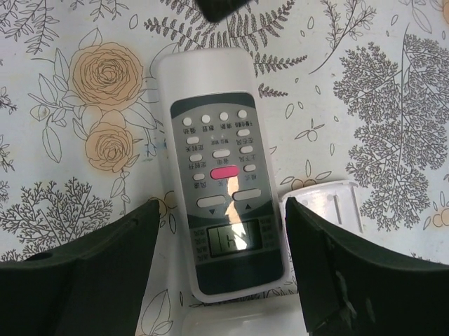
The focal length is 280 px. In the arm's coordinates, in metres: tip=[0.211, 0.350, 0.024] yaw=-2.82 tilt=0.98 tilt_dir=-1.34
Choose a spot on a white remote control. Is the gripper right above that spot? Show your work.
White remote control: at (219, 154)
Going straight down, the gripper lands at: (222, 206)
Error right in the picture ≈ -0.003 m
Error up in the picture ≈ 0.028 m
Picture right, in the arm's axes = (cos(yaw), sin(yaw)) = (cos(-2.82), sin(-2.82)) = (-0.949, -0.316)
Picture up, in the arm's axes = (-sin(yaw), cos(yaw)) = (0.316, -0.949)
Move = error right × picture right + error up × picture up = -0.003 × (-0.949, -0.316) + 0.028 × (0.316, -0.949) = (0.012, -0.026) m
Goal = tip + move = (0.211, 0.350) + (0.012, -0.026) = (0.223, 0.324) m
Distance to move = √(0.012² + (-0.026)²) = 0.029 m
Lined up (within 0.02 m)? 0.029 ≥ 0.02, so no
